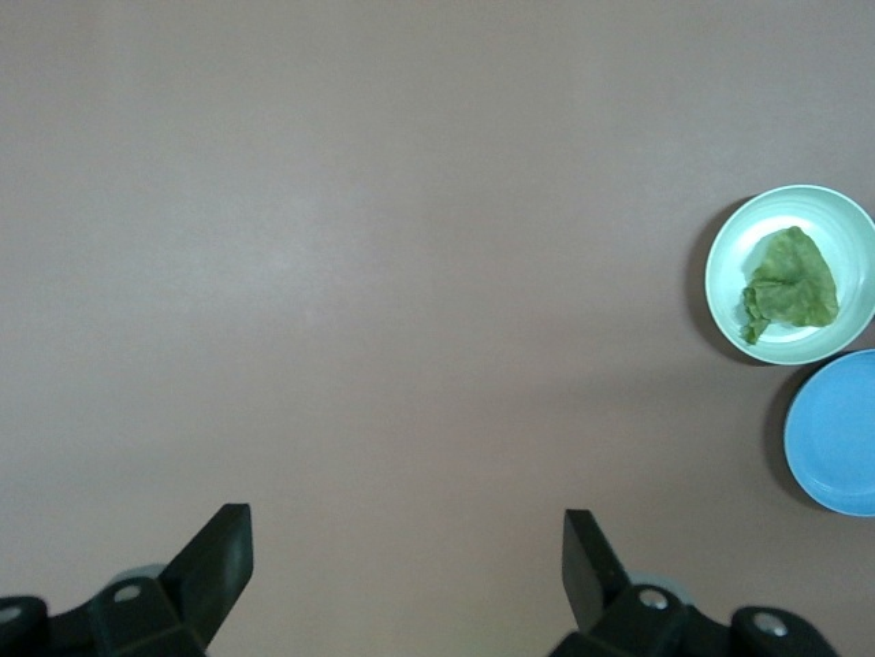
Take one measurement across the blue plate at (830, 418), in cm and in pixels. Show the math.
Real size: about 17.0 cm
Opposite edges: (829, 364), (829, 508)
Size in the image = 508 - 364 = 144 px
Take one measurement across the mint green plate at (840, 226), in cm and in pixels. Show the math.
Real size: about 19.5 cm
Opposite edges: (790, 186), (790, 363)
Size in the image = 363 - 186 = 177 px
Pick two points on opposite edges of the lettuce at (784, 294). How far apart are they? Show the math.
Real size: about 10.0 cm
Opposite edges: (770, 239), (792, 325)
Size in the image = sqrt((792 - 770)^2 + (325 - 239)^2) = 89 px
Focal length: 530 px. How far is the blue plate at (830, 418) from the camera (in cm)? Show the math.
Depth = focal length * real size / size in the image = 530 * 17.0 / 144 = 62.6 cm
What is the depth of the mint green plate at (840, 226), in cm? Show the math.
Depth = focal length * real size / size in the image = 530 * 19.5 / 177 = 58.4 cm
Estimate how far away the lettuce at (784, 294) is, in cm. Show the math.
Depth = focal length * real size / size in the image = 530 * 10.0 / 89 = 59.6 cm
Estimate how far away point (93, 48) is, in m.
0.588
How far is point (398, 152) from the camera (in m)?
0.596
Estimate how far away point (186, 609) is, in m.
0.115
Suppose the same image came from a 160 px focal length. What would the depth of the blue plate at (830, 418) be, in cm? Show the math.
Depth = focal length * real size / size in the image = 160 * 17.0 / 144 = 18.9 cm
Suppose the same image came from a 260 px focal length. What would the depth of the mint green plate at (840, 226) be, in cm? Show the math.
Depth = focal length * real size / size in the image = 260 * 19.5 / 177 = 28.6 cm
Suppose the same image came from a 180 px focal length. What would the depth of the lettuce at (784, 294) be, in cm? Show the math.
Depth = focal length * real size / size in the image = 180 * 10.0 / 89 = 20.2 cm
